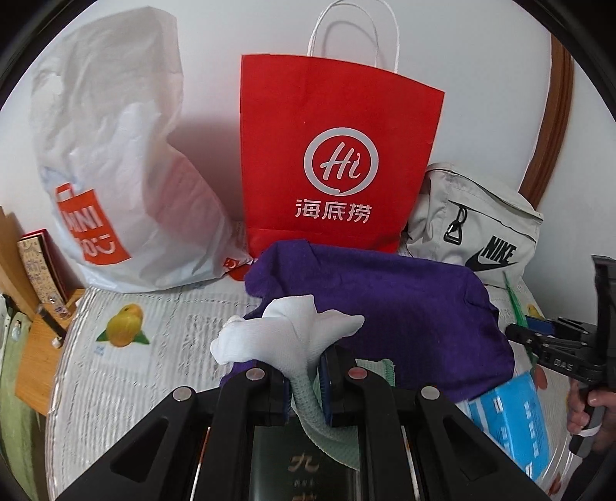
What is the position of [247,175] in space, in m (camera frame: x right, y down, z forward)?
(-0.066, -0.108, 0.255)

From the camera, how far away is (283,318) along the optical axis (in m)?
0.108

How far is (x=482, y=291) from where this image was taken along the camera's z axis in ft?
0.975

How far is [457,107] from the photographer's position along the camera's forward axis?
0.298 m

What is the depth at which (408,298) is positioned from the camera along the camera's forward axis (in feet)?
1.042

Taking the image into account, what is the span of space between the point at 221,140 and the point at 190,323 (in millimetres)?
268

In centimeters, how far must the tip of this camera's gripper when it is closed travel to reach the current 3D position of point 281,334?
3.2

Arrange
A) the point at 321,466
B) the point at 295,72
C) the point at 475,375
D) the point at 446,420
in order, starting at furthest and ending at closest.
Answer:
the point at 475,375, the point at 295,72, the point at 321,466, the point at 446,420

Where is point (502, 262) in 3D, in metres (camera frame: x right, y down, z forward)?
(0.364, -0.010, 0.322)

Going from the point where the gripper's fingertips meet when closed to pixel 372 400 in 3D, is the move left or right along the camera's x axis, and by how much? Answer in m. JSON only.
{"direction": "right", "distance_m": 0.021}

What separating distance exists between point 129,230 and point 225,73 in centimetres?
25.7

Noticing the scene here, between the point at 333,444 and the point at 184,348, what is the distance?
0.692ft

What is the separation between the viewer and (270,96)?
189mm

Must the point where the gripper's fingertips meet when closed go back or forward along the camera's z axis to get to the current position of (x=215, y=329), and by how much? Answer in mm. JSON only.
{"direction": "forward", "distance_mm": 127}

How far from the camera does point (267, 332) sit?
10.1 centimetres

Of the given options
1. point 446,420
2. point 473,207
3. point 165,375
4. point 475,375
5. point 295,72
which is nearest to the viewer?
point 446,420

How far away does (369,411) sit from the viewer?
2.28 inches

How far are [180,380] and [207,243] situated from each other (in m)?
0.162

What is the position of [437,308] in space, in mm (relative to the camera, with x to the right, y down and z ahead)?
(198, 60, 308)

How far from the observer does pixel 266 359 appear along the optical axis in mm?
91

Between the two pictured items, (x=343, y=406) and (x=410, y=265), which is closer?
(x=343, y=406)

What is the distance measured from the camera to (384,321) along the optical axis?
0.940 feet

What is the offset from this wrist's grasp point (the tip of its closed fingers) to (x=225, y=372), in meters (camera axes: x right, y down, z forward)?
(-0.083, 0.076, 0.092)

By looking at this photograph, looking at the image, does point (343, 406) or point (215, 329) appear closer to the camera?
point (343, 406)

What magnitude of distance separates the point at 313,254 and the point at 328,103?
0.190 metres

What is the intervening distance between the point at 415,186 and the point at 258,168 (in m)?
0.196

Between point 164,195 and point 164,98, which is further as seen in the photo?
point 164,195
